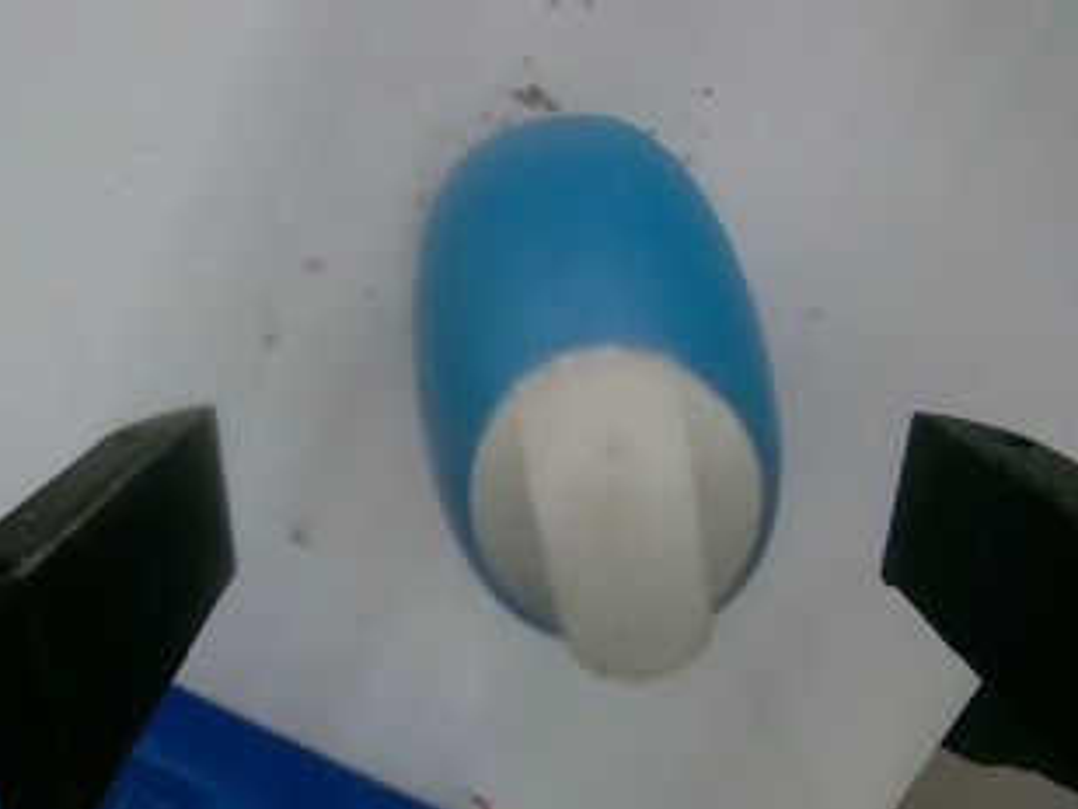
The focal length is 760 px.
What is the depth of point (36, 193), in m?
0.277
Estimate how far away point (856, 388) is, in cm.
26.4
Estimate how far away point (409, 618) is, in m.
0.298
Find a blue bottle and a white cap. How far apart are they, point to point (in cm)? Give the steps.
Blue bottle: at (601, 427), depth ≈ 7.9 cm
White cap: at (619, 475), depth ≈ 7.7 cm
Difference in the image plane ≈ 0.5 cm
Depth difference = 7.9 − 7.7 = 0.2 cm
Distance = √(difference in the image plane² + depth difference²) = √(0.5² + 0.2²) = 0.5 cm
